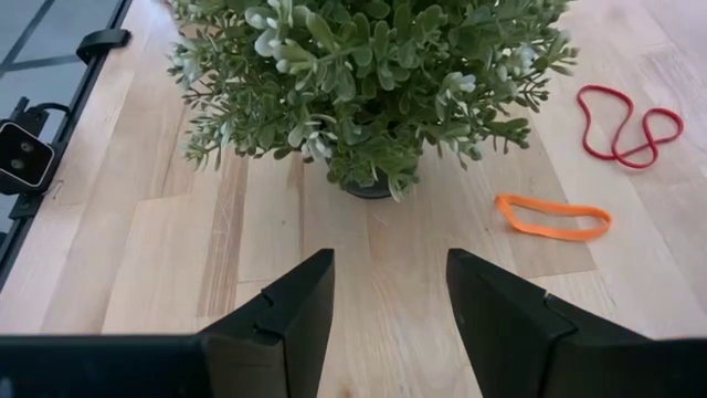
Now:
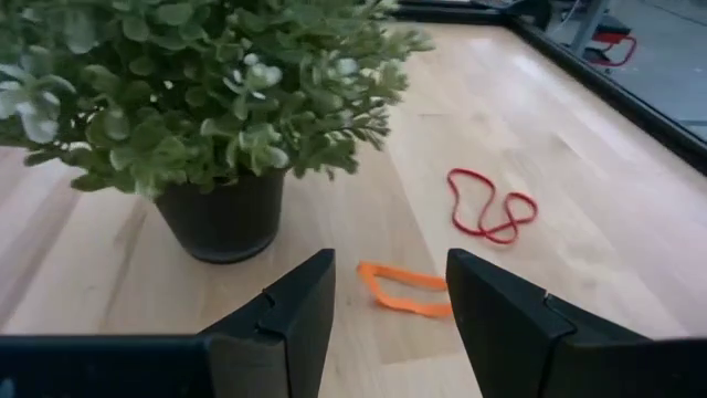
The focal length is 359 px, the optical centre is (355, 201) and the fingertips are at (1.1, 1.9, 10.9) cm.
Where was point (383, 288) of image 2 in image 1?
[518, 215]
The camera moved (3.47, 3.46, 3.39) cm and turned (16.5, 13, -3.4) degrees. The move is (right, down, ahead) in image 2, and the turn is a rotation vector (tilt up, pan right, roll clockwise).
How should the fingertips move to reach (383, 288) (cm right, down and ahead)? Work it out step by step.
Match in image 1: (518, 215)
Lens distortion: small
Without the rotation = (518, 215) rotated by (-16.5, -13, 3.4) degrees = (429, 325)
Parallax in x = 429 - 383 = 46 px
Pixels from centre = 429 - 355 = 74 px
Depth = (focal length * move right - pixels from centre * move ahead) / parallax = (359 * 3.47 - 74 * 3.39) / 46 = (1245.73 - 250.86) / 46 = 994.87 / 46 = 21.6 cm
Right of the camera = (x - centre x) * depth / focal length = (383 - 355) * 21.6 / 359 = 1.7 cm
Down from the camera = (y - centre y) * depth / focal length = (288 - 201) * 21.6 / 359 = 5.2 cm
Offset = (right, down, depth) - fingertips = (1.7, 5.2, 21.6) - (1.1, 1.9, 10.9) = (0.6, 3.3, 10.7) cm
If I closed now, would that point be between the fingertips? no
